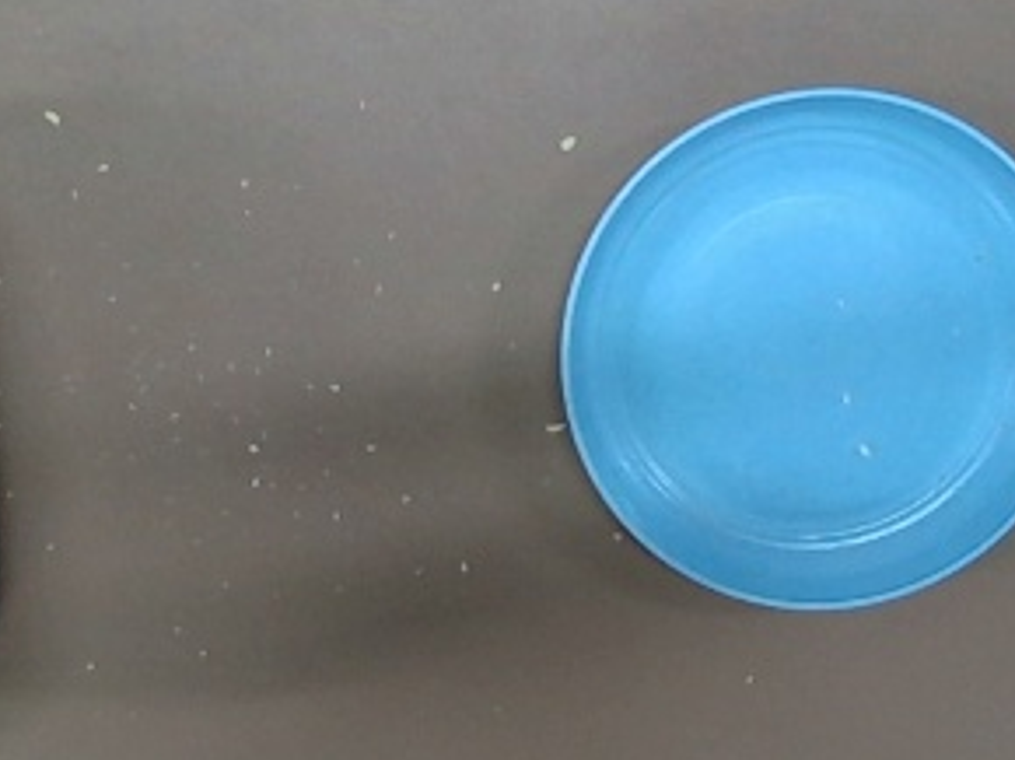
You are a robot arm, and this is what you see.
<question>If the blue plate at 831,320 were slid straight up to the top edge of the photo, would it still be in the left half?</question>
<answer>no</answer>
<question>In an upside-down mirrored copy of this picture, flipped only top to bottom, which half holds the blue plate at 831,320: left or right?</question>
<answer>right</answer>
